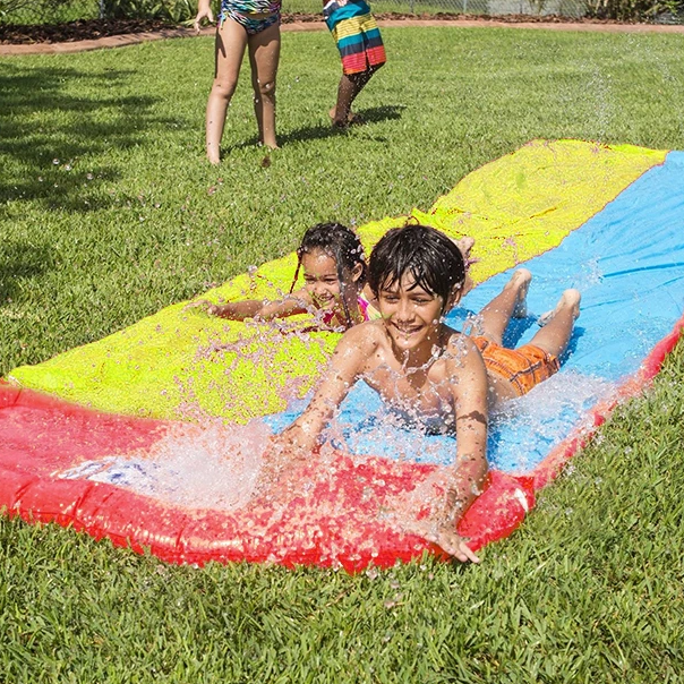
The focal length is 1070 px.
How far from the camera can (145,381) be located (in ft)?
12.6

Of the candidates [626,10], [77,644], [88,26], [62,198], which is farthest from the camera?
[626,10]

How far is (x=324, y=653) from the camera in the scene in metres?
2.46

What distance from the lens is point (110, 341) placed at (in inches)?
163

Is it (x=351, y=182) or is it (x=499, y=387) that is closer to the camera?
(x=499, y=387)

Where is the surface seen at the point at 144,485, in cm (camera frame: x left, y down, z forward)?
(58, 42, 315)

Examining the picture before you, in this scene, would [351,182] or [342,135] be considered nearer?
[351,182]

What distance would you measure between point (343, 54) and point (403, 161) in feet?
4.50

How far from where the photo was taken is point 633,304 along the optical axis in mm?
4775

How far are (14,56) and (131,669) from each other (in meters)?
10.9

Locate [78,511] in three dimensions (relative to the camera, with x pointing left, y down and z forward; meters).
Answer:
(0.71, 0.46, 2.90)

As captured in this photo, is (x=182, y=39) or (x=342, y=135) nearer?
(x=342, y=135)

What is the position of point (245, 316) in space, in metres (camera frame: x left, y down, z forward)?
(0.40, -0.10, 4.39)

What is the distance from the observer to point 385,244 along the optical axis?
10.7ft

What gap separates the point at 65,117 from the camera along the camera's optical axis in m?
8.54

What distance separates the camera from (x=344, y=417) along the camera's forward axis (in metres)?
3.68

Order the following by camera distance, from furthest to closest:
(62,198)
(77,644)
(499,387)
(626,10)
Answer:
(626,10) → (62,198) → (499,387) → (77,644)

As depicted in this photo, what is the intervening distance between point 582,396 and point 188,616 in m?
1.79

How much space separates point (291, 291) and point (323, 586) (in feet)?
6.58

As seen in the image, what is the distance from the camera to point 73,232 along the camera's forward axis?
18.1 ft

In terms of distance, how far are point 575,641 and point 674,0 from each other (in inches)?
752

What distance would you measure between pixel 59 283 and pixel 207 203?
152cm

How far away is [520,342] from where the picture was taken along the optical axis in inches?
176
